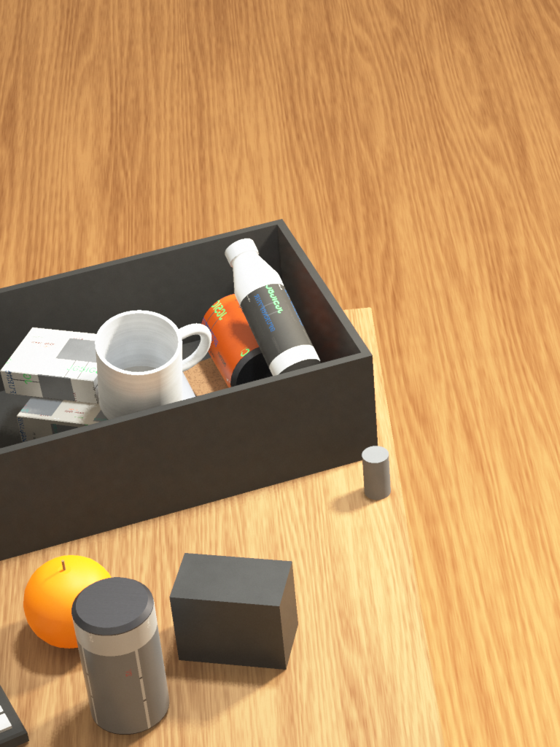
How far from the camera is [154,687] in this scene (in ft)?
5.103

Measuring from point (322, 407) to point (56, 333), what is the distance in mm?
277

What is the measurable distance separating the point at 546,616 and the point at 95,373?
945mm

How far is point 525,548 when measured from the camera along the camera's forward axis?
8.608 ft

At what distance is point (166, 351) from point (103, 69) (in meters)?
2.167

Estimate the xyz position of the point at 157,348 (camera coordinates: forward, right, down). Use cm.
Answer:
(178.7, -11.4, -2.3)

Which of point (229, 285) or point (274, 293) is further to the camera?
point (229, 285)

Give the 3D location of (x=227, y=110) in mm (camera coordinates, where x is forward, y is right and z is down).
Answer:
(3677, -100, -505)

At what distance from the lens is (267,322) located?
1.789 meters

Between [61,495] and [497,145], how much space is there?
1.926 metres

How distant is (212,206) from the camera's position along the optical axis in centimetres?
339.9

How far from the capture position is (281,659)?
1614 millimetres

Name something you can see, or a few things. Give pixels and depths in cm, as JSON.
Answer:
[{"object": "box", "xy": [54, 366], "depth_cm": 181.3}, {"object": "block", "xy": [234, 610], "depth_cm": 159.0}]

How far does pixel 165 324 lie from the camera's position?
1755mm

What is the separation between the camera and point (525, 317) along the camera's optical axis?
3.057 m

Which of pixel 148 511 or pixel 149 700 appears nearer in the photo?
pixel 149 700

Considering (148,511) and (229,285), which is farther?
(229,285)

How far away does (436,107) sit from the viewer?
3624 millimetres
